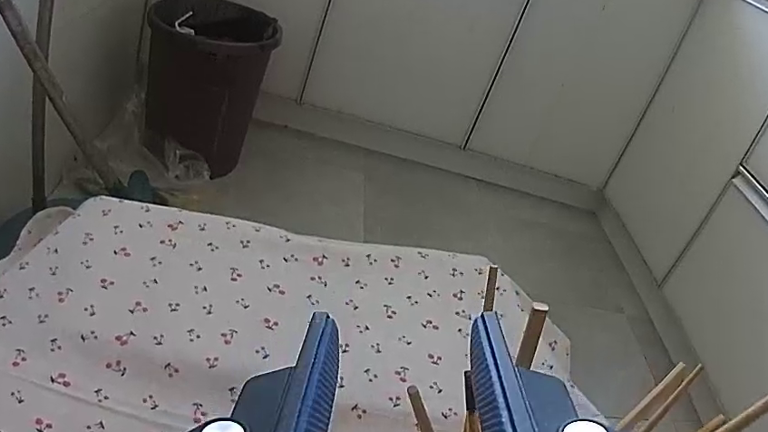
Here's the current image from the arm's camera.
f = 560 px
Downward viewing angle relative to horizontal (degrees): 34 deg
